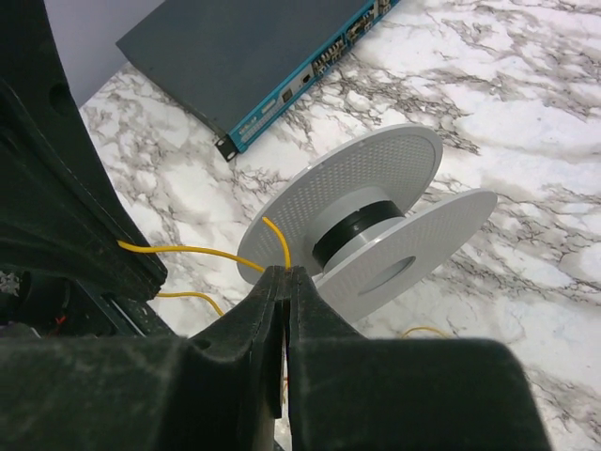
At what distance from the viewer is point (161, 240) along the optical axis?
1.537 ft

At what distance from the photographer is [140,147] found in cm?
53.6

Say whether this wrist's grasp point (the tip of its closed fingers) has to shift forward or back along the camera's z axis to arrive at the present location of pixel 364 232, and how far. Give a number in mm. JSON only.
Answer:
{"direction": "forward", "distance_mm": 119}

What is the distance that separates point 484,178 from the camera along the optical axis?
0.41 meters

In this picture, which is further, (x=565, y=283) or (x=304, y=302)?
(x=565, y=283)

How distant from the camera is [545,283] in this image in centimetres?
35.8

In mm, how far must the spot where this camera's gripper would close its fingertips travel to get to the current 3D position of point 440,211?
115

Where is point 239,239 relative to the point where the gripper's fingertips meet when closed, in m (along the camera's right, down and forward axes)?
(-0.070, -0.006, 0.297)

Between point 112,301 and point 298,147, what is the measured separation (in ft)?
0.99

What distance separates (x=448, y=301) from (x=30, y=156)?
362mm

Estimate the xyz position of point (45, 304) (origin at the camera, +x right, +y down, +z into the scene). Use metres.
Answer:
(-0.302, 0.091, 0.427)

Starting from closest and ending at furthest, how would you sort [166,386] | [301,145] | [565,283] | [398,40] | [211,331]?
[166,386]
[211,331]
[565,283]
[301,145]
[398,40]

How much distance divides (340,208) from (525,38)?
39.2cm

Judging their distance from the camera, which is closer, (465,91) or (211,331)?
(211,331)

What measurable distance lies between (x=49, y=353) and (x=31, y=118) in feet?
0.29

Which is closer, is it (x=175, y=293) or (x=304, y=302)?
(x=304, y=302)

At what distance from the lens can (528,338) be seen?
343mm

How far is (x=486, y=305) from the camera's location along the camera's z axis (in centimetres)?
36.1

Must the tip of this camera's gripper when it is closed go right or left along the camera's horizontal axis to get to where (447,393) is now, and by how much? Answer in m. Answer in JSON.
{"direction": "right", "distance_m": 0.018}

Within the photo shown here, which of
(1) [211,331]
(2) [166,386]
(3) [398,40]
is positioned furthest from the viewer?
(3) [398,40]

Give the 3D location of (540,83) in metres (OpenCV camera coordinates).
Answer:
(0.287, -0.174, 0.440)

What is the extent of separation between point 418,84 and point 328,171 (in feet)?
1.01

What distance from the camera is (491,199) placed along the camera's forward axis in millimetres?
258

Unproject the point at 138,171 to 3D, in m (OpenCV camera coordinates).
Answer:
(-0.233, -0.079, 0.519)

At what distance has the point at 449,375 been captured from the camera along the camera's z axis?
1.25 inches

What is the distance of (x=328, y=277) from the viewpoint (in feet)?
0.68

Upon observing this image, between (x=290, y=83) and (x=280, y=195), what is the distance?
29.4 centimetres
